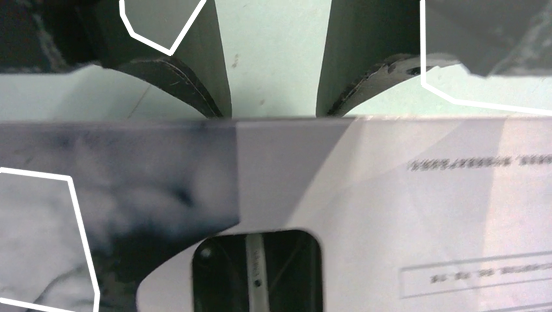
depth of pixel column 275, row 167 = 9.6 centimetres
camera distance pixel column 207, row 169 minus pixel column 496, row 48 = 5.7 centimetres
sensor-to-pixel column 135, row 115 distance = 14.5 centimetres
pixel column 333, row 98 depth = 10.7 centimetres
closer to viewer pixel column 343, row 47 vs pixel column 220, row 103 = pixel column 343, row 47
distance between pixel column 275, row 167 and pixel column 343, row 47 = 4.6 centimetres
